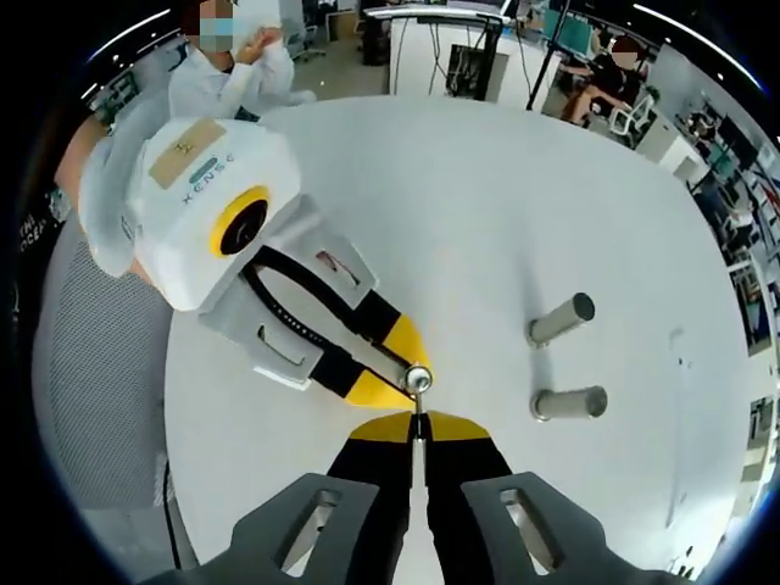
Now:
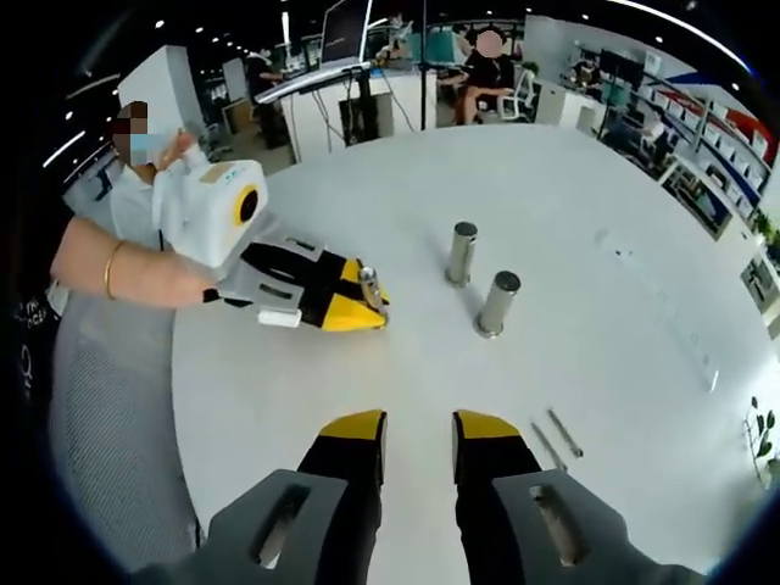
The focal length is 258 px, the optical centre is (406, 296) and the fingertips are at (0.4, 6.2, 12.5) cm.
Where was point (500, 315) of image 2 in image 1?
[566, 413]
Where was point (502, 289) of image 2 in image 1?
[587, 411]
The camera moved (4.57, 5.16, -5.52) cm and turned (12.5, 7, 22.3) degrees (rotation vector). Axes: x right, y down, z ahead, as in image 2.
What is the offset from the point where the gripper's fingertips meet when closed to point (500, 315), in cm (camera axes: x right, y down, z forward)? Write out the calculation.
Match in image 1: (566, 413)
Lens distortion: too large to triangulate
Depth ≈ 18.8 cm
Right of the camera ≈ 7.2 cm
Down from the camera ≈ 1.4 cm
Offset = (right, down, depth) - fingertips = (7.2, 1.4, 18.8) - (0.4, 6.2, 12.5) = (6.8, -4.8, 6.3) cm
Between the fingers? no
